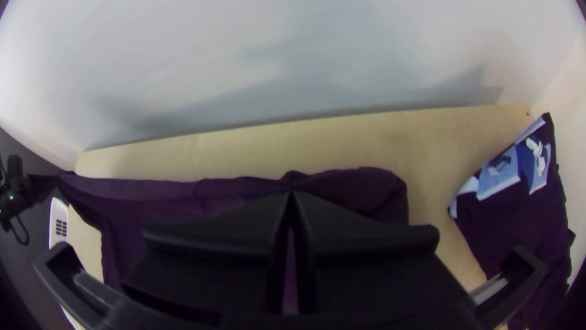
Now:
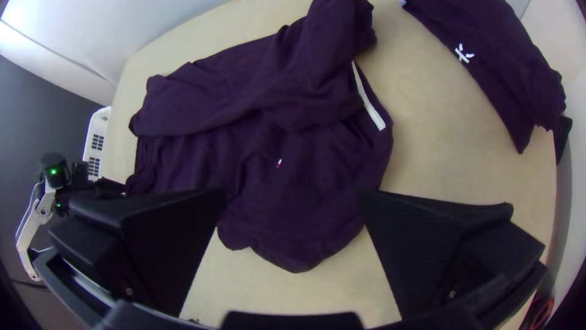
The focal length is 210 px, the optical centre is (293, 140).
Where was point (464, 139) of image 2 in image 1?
out of view
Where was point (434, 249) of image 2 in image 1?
on the gripper
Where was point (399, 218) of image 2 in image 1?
on the gripper
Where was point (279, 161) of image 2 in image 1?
out of view
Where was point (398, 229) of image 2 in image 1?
on the gripper
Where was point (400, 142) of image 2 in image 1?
out of view
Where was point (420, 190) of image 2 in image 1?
out of view
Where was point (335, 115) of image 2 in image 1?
out of view
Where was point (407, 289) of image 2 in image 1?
on the gripper
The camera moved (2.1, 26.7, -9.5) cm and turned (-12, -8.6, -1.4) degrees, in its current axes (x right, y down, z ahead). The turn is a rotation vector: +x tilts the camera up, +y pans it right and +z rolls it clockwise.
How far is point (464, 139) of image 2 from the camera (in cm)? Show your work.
In image 1: out of view, so can't triangulate
Depth by eye ≈ 19.5 cm
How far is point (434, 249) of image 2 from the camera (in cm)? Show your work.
In image 1: it moves with the camera, so can't triangulate
Depth by eye ≈ 4.7 cm
